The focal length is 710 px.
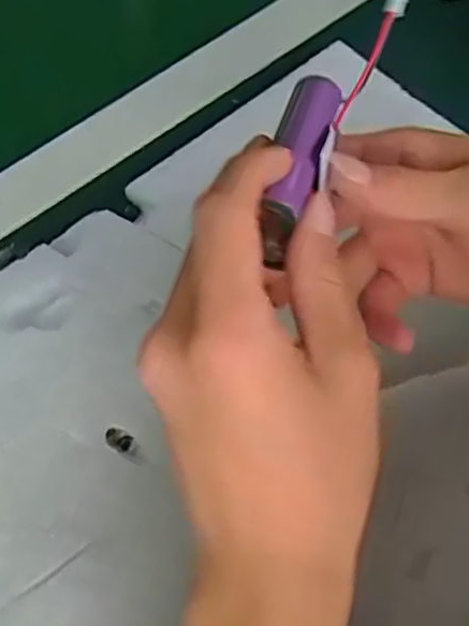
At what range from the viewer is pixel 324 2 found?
49.5 centimetres

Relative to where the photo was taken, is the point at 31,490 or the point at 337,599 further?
the point at 31,490

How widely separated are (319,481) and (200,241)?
75 mm

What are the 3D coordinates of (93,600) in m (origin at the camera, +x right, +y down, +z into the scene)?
(-0.062, 0.124, 0.319)

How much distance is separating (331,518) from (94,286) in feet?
0.681

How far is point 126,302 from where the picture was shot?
0.377 metres

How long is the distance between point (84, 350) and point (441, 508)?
0.599ft

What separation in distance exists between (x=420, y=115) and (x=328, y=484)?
304mm

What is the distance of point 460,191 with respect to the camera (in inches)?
10.05

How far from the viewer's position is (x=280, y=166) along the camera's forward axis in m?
0.221

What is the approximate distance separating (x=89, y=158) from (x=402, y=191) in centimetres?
23.3

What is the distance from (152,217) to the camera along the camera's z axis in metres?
0.395

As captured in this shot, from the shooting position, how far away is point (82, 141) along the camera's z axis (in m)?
0.425

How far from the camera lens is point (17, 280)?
0.377 meters

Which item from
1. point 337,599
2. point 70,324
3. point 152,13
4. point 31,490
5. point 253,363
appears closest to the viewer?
point 253,363

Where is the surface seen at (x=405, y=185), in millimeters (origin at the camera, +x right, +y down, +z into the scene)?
(59, -45, 252)

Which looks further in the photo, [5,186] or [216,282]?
[5,186]

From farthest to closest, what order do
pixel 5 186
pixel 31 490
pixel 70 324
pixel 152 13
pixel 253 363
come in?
pixel 152 13 > pixel 5 186 > pixel 70 324 > pixel 31 490 > pixel 253 363

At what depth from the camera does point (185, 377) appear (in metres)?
0.201

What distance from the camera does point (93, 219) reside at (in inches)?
15.51

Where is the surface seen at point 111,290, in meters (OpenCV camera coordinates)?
(-0.067, -0.012, 0.378)

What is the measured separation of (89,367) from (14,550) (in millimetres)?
91

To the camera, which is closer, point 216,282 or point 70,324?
point 216,282
